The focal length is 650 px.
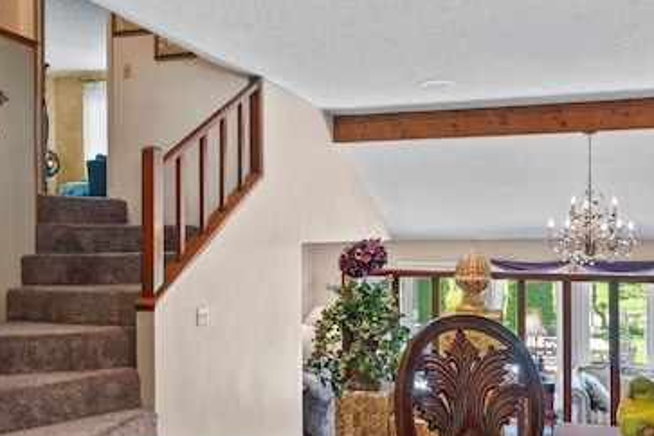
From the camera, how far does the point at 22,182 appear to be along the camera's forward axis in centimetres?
433

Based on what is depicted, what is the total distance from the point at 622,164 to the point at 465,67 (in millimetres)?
2654

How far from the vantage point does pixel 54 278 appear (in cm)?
428

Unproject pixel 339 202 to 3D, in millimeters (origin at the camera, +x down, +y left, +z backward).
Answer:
(-139, -126, -6105)

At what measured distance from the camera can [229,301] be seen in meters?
4.18

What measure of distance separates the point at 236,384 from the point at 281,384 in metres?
0.70

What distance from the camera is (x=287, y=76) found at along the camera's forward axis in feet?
14.8

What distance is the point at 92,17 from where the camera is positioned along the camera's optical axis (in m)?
5.55

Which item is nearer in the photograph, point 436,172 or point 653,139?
point 653,139

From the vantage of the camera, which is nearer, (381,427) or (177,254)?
(381,427)

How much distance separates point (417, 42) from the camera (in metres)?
3.62

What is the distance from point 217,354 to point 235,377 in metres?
0.29

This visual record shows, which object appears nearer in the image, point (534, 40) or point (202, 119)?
point (534, 40)

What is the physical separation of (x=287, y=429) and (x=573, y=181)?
3.67 meters

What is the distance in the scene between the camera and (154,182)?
354 cm

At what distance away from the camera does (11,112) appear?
13.9ft

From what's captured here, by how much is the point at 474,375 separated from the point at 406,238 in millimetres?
6448

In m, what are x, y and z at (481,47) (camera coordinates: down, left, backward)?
(-0.97, -0.89, -3.69)

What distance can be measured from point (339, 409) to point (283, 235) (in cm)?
222

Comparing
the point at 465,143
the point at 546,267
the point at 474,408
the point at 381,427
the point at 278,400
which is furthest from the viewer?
the point at 546,267

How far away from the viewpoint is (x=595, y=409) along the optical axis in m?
6.91

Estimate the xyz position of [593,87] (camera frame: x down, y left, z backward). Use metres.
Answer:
(-0.93, -1.91, -4.57)

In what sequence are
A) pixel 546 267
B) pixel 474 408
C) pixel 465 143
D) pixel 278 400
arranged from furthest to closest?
pixel 546 267
pixel 465 143
pixel 278 400
pixel 474 408
